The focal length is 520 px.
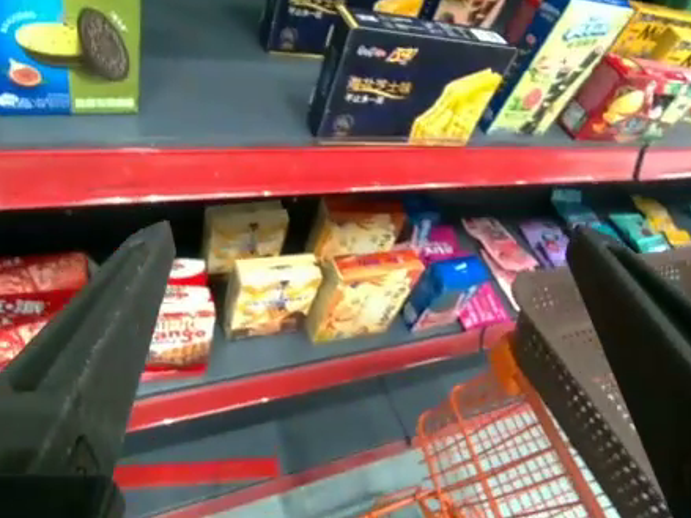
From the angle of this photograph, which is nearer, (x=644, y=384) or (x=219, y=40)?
(x=644, y=384)

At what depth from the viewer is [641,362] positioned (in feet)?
0.316

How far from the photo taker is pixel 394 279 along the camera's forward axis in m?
0.720

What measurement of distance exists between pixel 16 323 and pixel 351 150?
0.421 m

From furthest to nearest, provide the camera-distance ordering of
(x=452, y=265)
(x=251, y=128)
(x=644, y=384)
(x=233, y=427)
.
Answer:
(x=233, y=427)
(x=452, y=265)
(x=251, y=128)
(x=644, y=384)

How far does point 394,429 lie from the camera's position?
1129 mm

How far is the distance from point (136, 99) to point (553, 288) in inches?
16.57

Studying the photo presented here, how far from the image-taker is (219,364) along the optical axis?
71.7 cm

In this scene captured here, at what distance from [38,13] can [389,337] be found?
2.077ft

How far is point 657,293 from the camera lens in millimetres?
100

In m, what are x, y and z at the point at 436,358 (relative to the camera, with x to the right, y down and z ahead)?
(0.150, 0.164, 0.871)

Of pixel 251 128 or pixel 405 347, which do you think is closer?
pixel 251 128

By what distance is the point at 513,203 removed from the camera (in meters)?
1.122

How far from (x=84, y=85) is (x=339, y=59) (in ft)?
0.605

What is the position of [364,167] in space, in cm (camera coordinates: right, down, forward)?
(1.6, -8.3, 46.5)

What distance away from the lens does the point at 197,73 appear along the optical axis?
457 mm

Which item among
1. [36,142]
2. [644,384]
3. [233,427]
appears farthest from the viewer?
[233,427]

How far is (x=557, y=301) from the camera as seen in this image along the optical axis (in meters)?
0.546

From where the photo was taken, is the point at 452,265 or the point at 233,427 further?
the point at 233,427

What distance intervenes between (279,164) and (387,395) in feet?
2.775

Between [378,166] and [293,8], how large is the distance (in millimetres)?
175

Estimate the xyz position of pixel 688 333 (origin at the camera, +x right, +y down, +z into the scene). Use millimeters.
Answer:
(60, 13, 91)

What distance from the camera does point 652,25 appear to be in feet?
2.175
